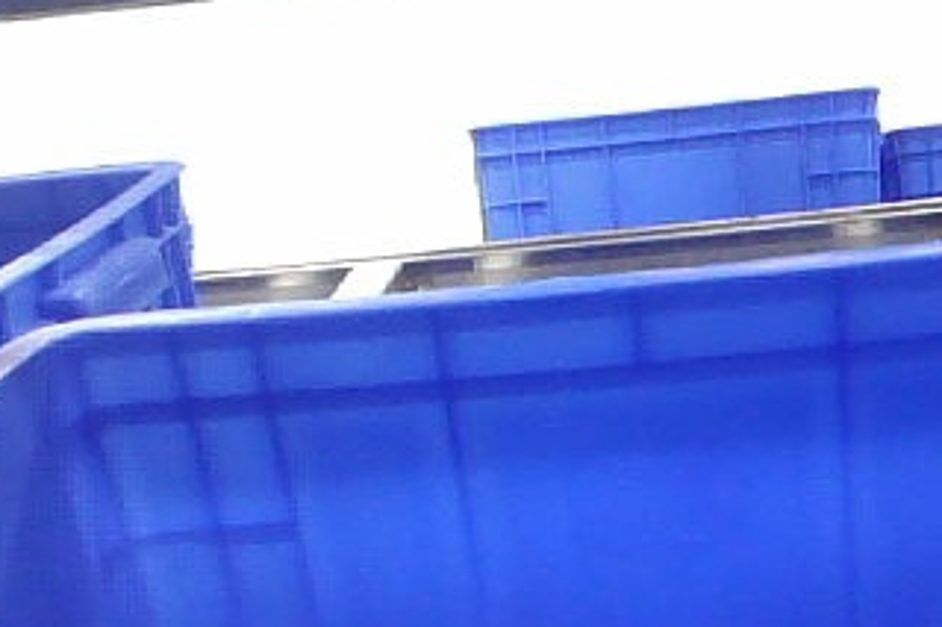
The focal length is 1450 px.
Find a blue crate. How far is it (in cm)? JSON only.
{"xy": [772, 154], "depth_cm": 150.5}
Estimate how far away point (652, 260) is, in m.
1.171
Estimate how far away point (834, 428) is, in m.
0.513
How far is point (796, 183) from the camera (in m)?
1.506
